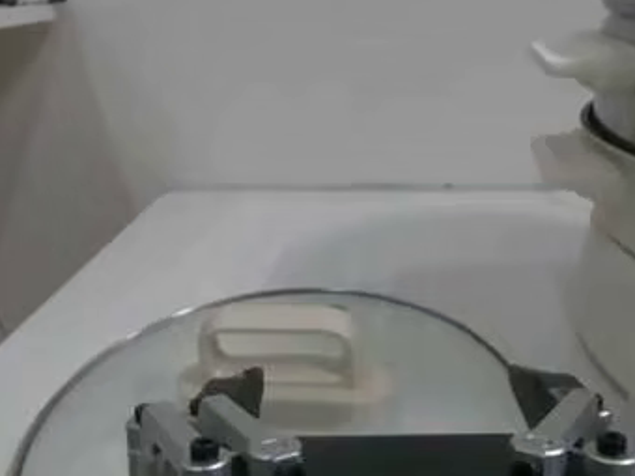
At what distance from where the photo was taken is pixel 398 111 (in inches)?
26.05

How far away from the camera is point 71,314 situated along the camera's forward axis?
48.3 centimetres

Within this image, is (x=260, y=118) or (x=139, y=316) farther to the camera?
(x=260, y=118)

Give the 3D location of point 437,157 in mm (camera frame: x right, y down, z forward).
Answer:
(135, -89, 676)

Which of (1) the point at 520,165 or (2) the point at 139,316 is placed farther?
(1) the point at 520,165

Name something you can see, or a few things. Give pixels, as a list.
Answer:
- round glass lid [286, 351]

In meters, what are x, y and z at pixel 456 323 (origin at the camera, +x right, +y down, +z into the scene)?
(0.098, 0.060, 0.427)

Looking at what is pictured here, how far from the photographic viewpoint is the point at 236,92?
682mm

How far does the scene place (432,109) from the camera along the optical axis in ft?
2.149

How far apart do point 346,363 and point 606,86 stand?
0.196 metres

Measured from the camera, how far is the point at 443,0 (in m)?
0.609

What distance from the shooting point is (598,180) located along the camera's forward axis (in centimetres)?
32.0

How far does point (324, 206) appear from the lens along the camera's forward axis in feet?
2.154

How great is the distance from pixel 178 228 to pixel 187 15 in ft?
0.746

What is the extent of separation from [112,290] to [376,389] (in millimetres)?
275

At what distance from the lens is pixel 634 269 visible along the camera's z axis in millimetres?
317

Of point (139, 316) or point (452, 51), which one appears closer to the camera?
point (139, 316)

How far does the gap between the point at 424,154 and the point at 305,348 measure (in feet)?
1.292
